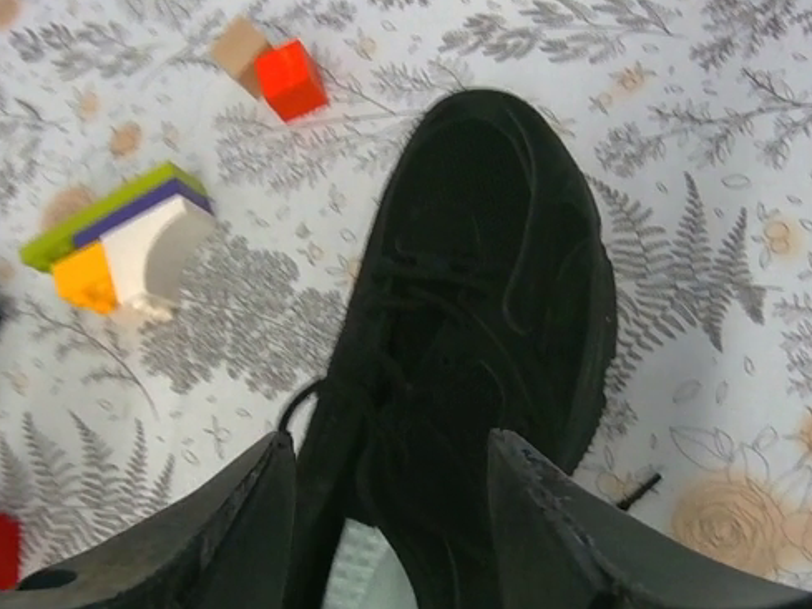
Give an estimate of the distance between the red block at pixel 286,72 and the green block at pixel 47,249. Answer in a sentence. -> The straight-line distance between the red block at pixel 286,72 and the green block at pixel 47,249 is 15 centimeters.
What width must the gripper clear to close on the red block at pixel 286,72? Answer in a sentence. -> The estimated width of the red block at pixel 286,72 is 3 centimeters.
Say the depth of the green block at pixel 47,249. Answer in a sentence. -> In this image, the depth of the green block at pixel 47,249 is roughly 36 centimeters.
What is the depth value of the shoe at pixel 477,341? Answer in a sentence. -> Relative to the camera, the shoe at pixel 477,341 sits at a depth of 25 centimeters.
